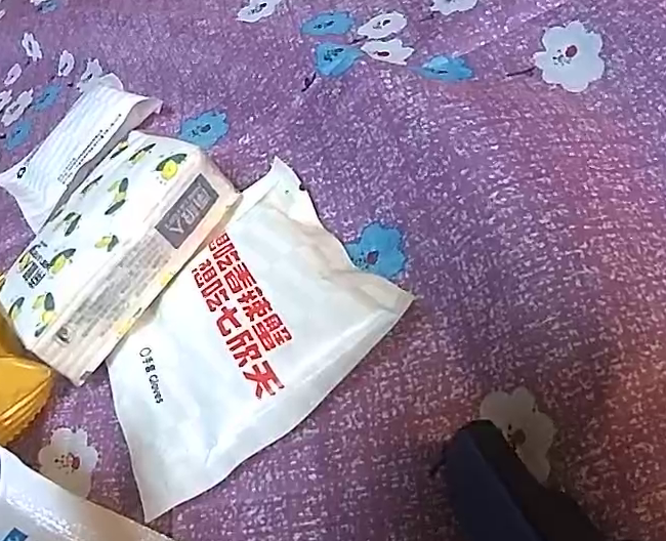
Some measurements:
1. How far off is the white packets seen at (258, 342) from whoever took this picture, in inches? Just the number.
5.7
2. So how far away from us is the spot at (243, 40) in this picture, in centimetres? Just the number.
24.0
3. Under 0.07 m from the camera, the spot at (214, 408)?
No
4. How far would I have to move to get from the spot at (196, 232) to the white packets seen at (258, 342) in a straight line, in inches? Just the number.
1.6
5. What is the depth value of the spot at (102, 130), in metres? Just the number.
0.235
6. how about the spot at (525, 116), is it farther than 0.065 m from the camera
Yes
